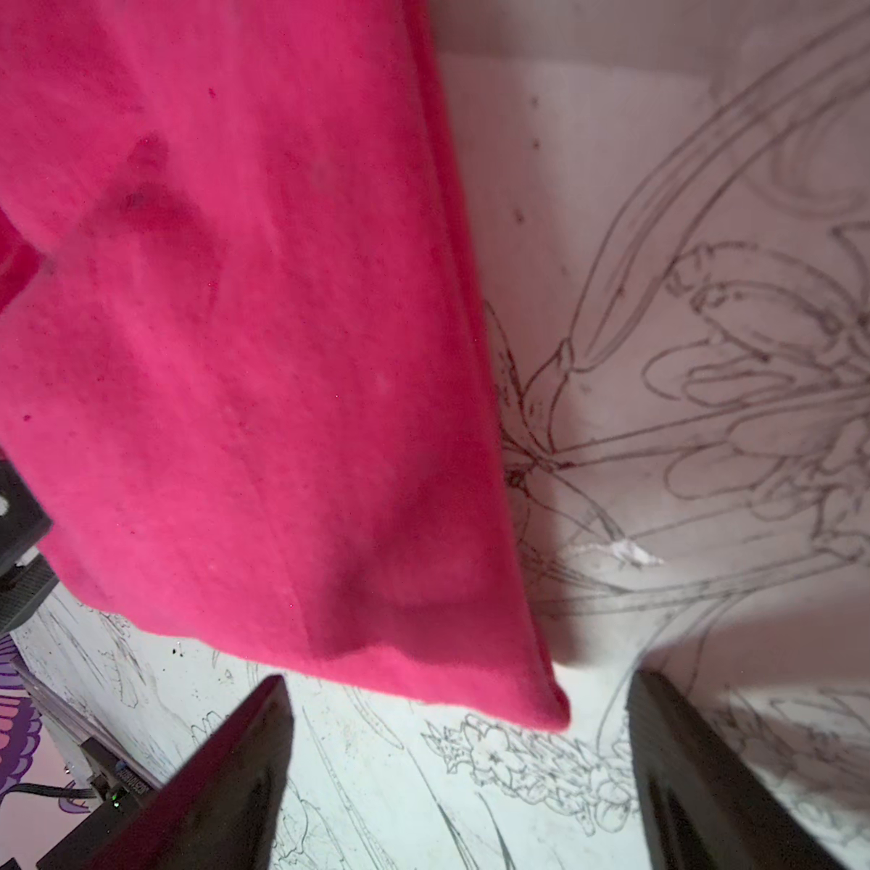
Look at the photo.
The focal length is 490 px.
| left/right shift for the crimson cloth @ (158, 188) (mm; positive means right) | -57 |
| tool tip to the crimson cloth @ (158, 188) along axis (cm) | 3.5 |
